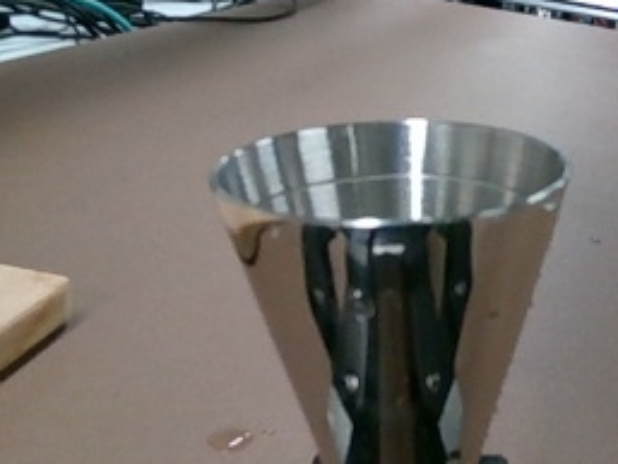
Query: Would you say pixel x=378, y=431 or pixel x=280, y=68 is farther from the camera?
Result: Pixel x=280, y=68.
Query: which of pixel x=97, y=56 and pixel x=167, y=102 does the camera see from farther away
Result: Pixel x=97, y=56.
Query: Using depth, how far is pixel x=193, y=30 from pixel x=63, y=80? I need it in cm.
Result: 25.4 cm.
